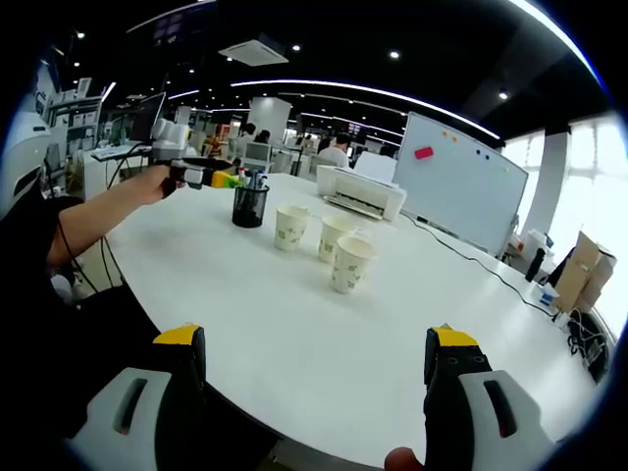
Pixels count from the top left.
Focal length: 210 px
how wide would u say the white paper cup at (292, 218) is Approx. 5.8 cm
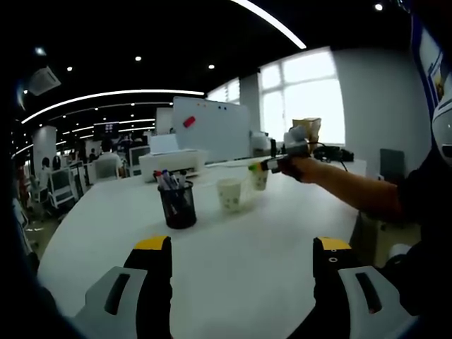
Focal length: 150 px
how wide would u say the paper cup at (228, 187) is Approx. 5.6 cm
